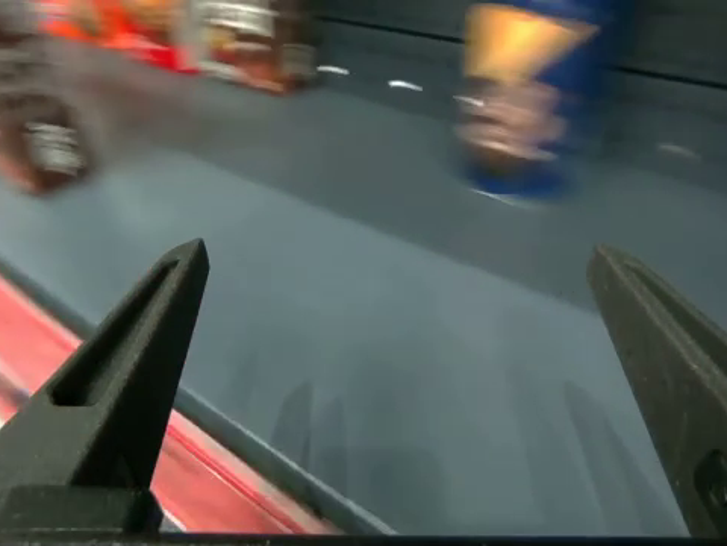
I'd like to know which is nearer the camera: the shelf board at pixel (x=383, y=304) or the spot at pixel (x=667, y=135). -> shelf board at pixel (x=383, y=304)
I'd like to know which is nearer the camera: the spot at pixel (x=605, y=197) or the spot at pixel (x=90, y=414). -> spot at pixel (x=90, y=414)
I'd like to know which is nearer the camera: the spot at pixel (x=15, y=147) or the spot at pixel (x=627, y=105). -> spot at pixel (x=15, y=147)
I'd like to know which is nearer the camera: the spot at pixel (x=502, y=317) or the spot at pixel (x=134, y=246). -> spot at pixel (x=502, y=317)
